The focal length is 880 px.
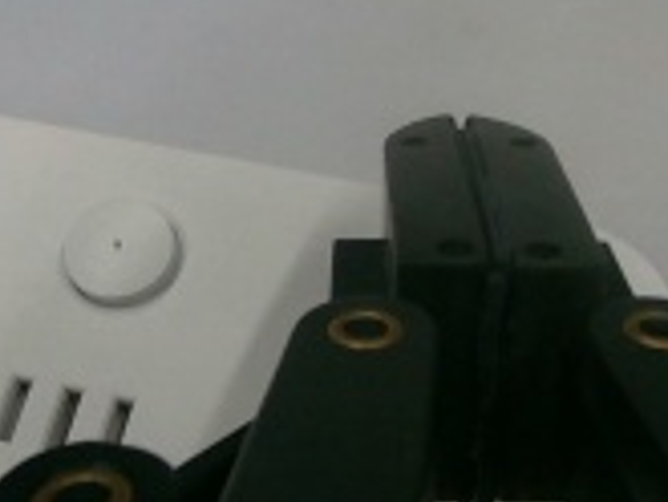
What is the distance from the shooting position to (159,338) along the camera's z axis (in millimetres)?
114

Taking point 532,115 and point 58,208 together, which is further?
point 532,115

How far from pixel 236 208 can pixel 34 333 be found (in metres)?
0.03

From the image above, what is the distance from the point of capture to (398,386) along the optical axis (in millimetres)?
69

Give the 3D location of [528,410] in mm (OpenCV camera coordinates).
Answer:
(19, 15, 83)

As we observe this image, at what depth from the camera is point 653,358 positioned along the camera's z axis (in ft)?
0.23

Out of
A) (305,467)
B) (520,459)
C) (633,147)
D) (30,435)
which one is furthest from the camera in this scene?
(633,147)

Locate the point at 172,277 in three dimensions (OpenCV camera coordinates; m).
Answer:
(-0.021, 0.003, 0.117)

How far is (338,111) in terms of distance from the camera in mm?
162

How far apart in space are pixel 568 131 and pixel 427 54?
0.03m

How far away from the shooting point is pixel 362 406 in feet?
0.22

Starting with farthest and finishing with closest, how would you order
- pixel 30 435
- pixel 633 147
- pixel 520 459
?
pixel 633 147
pixel 30 435
pixel 520 459

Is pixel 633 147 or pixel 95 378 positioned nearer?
pixel 95 378

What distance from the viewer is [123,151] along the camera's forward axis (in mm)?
125

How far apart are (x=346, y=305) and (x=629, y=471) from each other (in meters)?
0.03

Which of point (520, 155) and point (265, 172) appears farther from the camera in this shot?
point (265, 172)

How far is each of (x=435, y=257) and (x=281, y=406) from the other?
2.4cm

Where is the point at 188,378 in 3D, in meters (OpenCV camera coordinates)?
(-0.018, 0.016, 0.111)

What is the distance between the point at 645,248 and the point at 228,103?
3.11 inches

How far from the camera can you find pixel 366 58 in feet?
0.55

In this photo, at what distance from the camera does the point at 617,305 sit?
0.256 feet

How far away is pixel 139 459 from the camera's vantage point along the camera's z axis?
0.07 metres

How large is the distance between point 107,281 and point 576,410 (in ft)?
0.21
